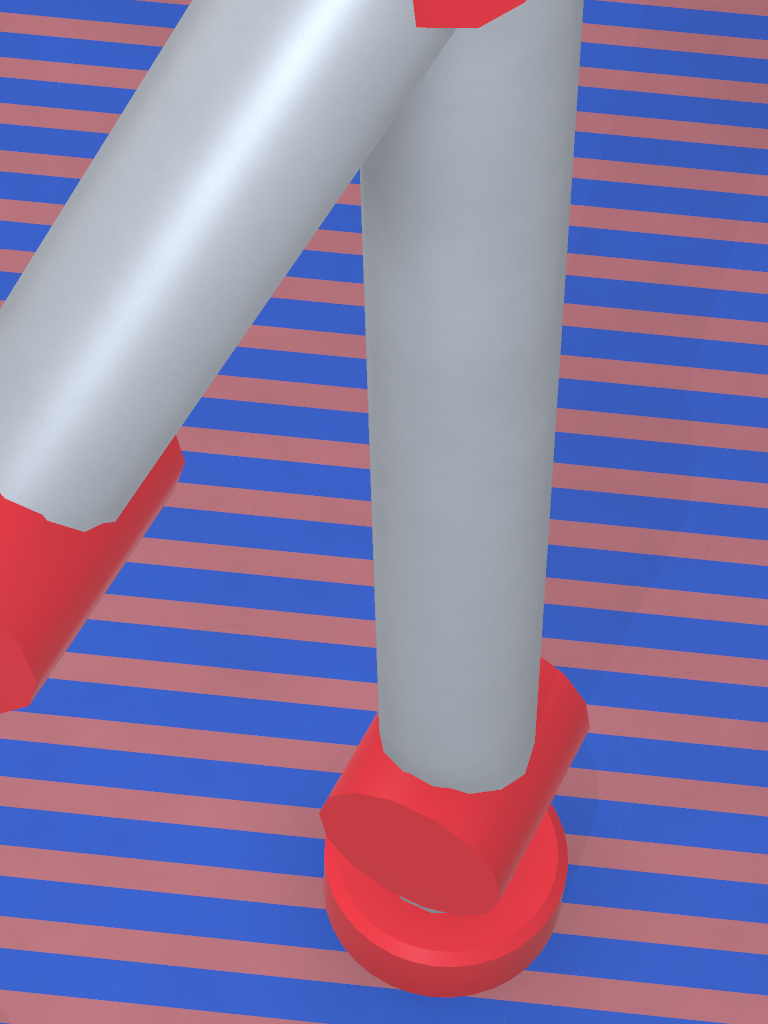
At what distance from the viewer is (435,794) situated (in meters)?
0.808

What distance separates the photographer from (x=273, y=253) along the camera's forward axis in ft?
1.828

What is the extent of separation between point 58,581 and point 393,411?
11.1 cm

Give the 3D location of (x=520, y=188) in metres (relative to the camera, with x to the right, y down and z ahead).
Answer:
(0.032, -0.076, 0.582)

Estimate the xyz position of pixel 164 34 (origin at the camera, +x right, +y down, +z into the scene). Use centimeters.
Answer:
(-10.3, -22.4, 117.2)

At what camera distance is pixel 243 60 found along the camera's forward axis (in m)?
0.529

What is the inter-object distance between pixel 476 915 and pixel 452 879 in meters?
0.060

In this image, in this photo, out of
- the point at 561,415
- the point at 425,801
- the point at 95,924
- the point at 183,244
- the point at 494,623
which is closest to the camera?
the point at 183,244

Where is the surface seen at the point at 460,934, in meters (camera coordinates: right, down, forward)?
(0.027, 0.149, 0.882)

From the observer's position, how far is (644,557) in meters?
1.016

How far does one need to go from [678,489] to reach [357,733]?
6.98 inches

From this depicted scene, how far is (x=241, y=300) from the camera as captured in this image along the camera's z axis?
56.4 cm

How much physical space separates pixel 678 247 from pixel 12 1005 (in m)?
0.449

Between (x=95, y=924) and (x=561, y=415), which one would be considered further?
(x=561, y=415)

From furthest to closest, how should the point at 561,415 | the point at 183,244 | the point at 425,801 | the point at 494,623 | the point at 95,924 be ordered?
the point at 561,415
the point at 95,924
the point at 425,801
the point at 494,623
the point at 183,244

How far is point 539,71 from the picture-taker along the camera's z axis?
554mm

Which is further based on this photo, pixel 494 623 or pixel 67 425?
pixel 494 623

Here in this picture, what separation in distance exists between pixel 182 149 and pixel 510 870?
35.7cm

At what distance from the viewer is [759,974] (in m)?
0.915

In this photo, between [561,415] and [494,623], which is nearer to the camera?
[494,623]

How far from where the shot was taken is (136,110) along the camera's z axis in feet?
1.813

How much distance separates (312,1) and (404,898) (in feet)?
1.452

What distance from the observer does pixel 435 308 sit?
61.4 centimetres
